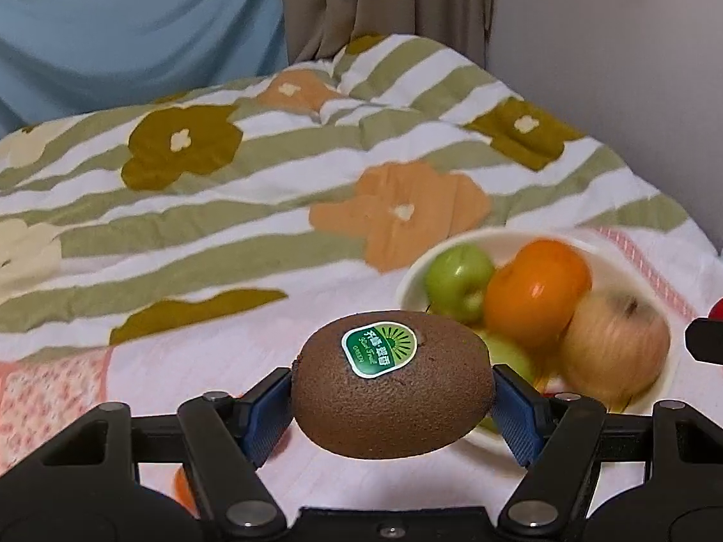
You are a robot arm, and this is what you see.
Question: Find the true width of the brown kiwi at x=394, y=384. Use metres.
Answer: Something like 0.059 metres.

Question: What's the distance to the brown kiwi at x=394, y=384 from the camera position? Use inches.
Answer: 4.9 inches from the camera.

